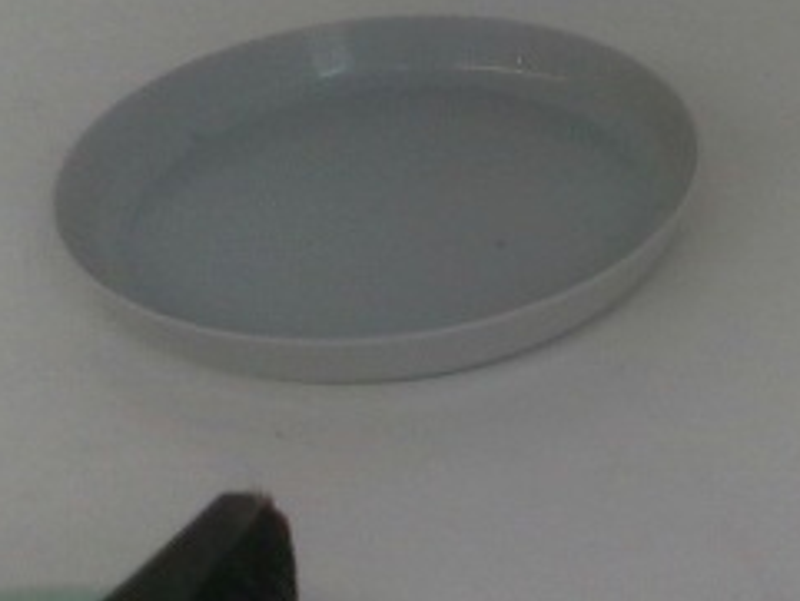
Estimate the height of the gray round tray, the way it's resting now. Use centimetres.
1.6 cm
